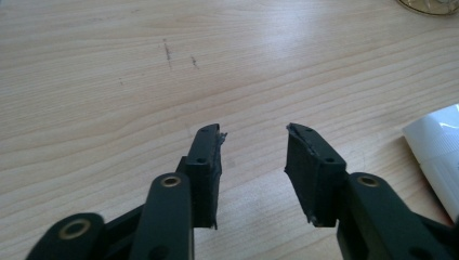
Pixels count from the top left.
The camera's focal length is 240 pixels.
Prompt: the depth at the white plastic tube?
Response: 5.6 in

